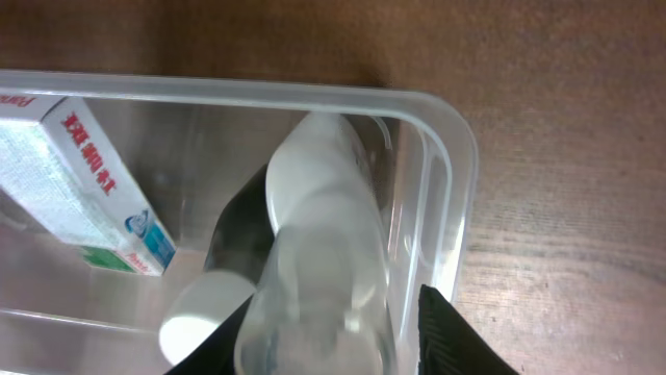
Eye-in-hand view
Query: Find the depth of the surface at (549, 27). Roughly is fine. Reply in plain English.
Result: About 0.16 metres.
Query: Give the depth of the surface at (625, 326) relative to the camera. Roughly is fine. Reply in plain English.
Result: 0.21 metres.
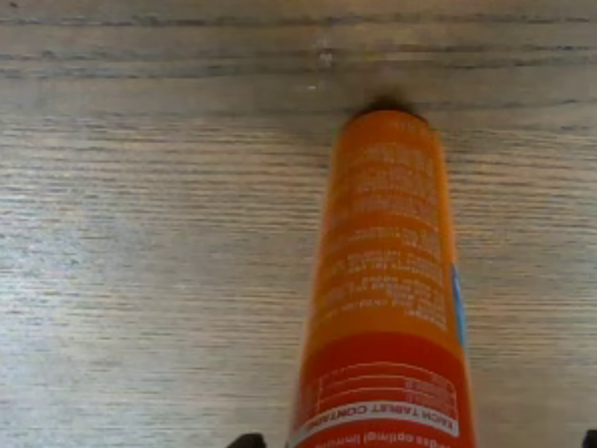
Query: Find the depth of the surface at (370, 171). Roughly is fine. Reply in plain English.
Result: About 0.13 metres.
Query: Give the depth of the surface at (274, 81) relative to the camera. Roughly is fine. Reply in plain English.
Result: 0.15 metres.
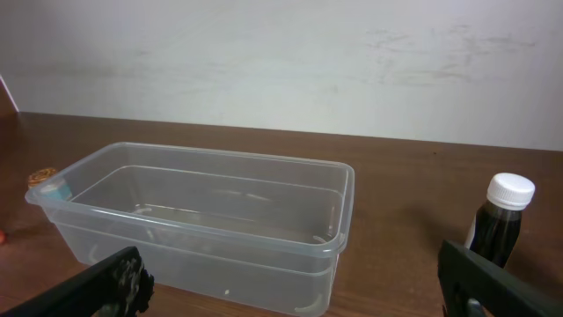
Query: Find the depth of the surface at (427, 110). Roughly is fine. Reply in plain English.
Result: About 0.56 metres.
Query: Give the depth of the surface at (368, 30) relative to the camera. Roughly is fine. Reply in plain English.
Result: 0.53 metres.
